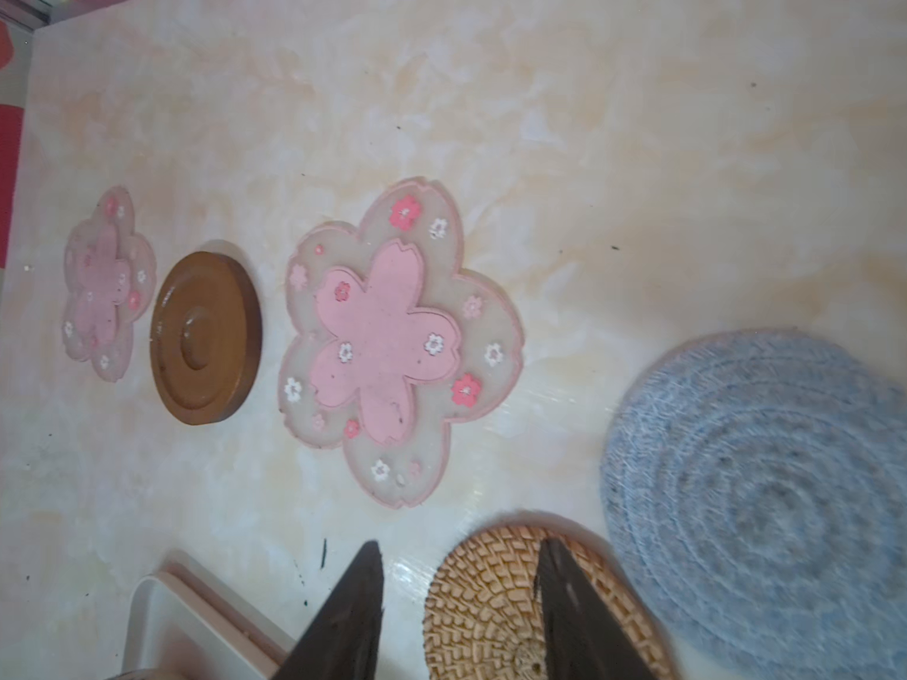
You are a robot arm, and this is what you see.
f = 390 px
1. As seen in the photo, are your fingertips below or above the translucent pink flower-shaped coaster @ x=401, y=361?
below
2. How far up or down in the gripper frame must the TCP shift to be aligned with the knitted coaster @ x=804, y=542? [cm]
2.6 centimetres down
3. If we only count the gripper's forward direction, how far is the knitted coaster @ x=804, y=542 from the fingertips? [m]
0.024 metres
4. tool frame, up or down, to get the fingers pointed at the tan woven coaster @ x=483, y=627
down
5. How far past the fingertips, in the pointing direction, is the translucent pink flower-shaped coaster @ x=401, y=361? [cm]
11.4 centimetres
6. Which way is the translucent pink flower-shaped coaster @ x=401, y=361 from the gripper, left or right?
left
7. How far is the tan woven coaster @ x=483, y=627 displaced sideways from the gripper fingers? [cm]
1.2 centimetres right
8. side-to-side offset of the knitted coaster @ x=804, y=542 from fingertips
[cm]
11.3 centimetres right
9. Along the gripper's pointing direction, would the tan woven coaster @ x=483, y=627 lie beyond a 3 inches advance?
nope
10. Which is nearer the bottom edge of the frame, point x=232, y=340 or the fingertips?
the fingertips
